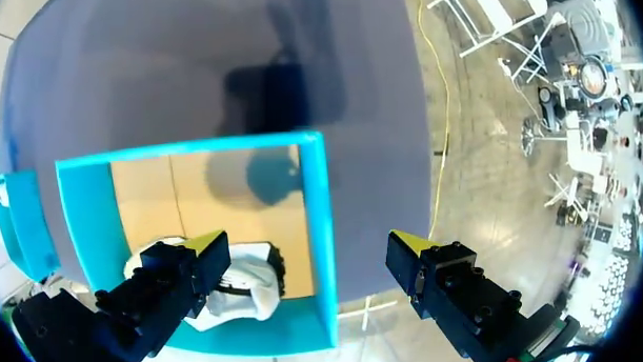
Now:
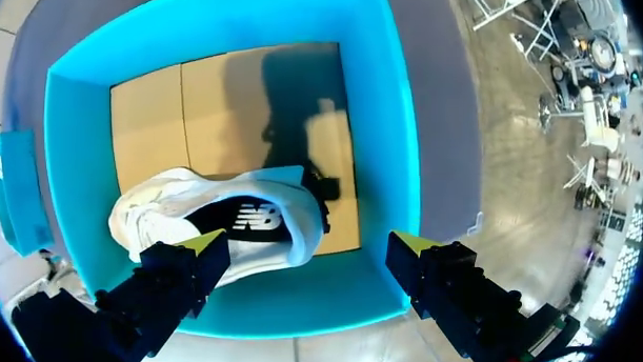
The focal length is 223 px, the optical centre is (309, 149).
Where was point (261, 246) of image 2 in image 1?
[240, 299]
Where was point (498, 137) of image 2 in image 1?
[476, 163]
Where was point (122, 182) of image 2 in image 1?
[130, 240]
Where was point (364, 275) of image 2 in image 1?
[313, 319]
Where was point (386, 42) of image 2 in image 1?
[321, 203]
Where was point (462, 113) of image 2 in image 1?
[413, 192]
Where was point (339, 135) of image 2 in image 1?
[298, 220]
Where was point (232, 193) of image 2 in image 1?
hidden
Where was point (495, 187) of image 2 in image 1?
[470, 211]
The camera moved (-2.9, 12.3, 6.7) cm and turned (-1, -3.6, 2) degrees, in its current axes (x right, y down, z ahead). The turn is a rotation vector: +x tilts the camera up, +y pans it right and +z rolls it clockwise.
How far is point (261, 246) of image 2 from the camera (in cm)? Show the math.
In image 1: (240, 299)
Lens distortion: too large to triangulate
Depth ≈ 21.5 cm
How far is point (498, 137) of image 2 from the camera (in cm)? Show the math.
In image 1: (476, 163)
Lens distortion: too large to triangulate
Depth ≈ 117.3 cm
